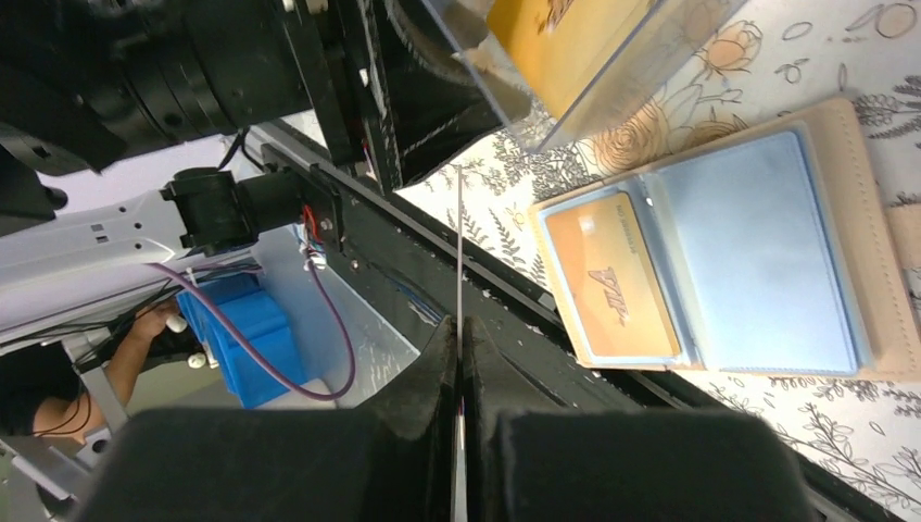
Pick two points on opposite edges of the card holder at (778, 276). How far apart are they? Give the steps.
Actual span ≈ 15.5 cm
Edges: (572, 337), (888, 235)
Apparent span = sqrt((888 - 572)^2 + (337 - 235)^2) = 332 px
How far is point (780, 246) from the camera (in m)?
0.187
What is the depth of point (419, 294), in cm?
42.7
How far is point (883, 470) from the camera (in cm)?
18.5
